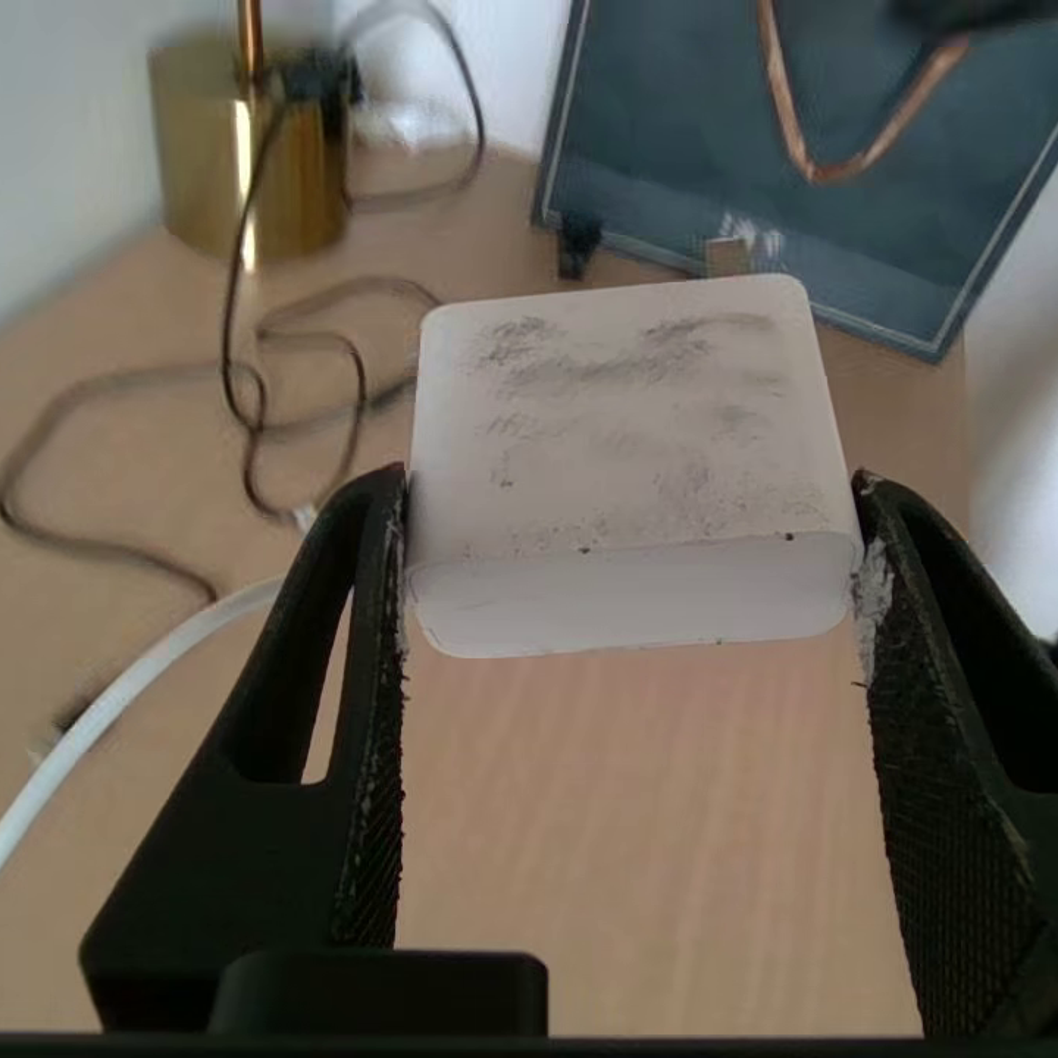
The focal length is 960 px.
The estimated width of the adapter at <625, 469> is 6 cm.
